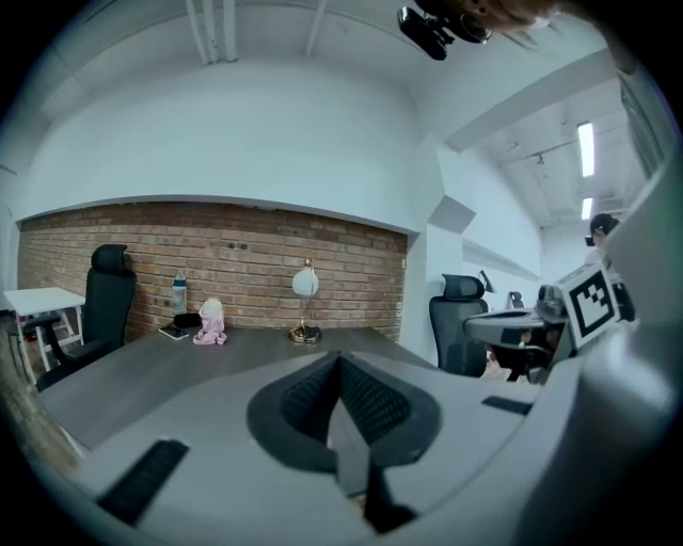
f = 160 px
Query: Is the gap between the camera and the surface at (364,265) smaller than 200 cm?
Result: yes
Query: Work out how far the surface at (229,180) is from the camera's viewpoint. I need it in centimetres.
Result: Roughly 64 cm from the viewpoint.
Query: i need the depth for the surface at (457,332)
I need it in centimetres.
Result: It's about 81 cm away.
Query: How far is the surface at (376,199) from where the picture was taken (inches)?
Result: Close to 35 in.
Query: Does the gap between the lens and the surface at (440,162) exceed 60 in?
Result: no
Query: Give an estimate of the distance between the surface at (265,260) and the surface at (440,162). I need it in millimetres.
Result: Straight line: 1239 mm.
